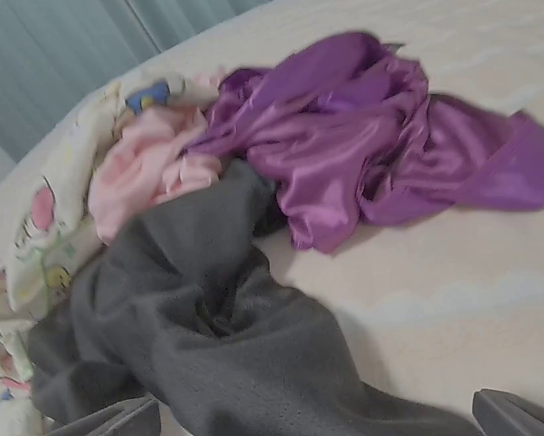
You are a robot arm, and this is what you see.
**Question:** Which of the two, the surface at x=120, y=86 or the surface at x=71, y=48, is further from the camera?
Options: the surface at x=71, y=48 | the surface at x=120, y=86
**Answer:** the surface at x=71, y=48

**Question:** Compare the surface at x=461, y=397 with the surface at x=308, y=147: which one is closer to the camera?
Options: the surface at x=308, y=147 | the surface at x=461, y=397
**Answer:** the surface at x=461, y=397

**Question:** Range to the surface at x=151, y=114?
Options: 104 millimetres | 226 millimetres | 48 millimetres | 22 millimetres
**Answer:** 226 millimetres

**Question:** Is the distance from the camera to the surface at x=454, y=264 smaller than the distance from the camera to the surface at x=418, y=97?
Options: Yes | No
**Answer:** Yes

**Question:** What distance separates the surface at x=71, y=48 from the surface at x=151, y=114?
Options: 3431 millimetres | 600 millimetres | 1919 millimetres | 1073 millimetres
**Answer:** 1919 millimetres

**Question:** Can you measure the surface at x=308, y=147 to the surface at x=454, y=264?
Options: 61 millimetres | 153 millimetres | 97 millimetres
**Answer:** 97 millimetres

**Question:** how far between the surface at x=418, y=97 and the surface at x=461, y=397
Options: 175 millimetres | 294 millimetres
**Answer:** 175 millimetres

